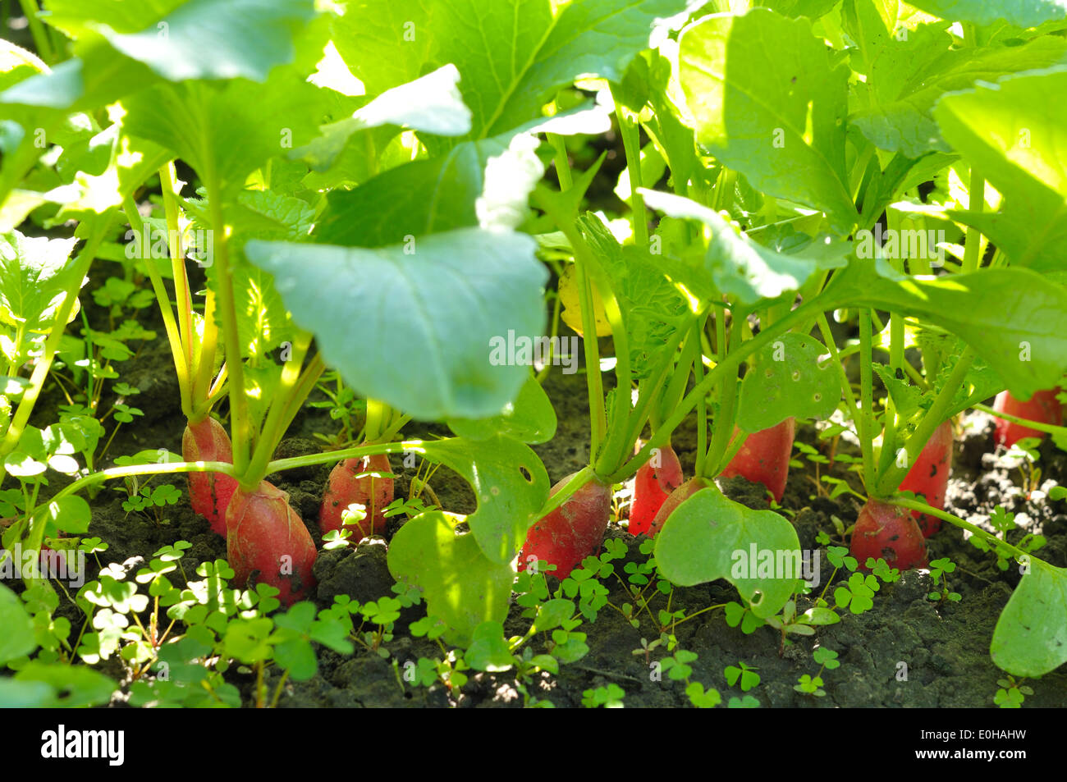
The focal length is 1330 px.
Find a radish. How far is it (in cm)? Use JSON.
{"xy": [269, 543], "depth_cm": 39.9}
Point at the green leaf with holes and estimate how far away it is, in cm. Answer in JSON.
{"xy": [731, 550], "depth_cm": 38.7}
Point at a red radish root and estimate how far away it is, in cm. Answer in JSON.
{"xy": [209, 483], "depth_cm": 44.1}
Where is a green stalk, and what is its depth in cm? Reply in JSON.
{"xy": [230, 335], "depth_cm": 36.7}
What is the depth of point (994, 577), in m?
0.46
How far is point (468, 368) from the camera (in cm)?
30.2
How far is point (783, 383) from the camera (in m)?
0.41
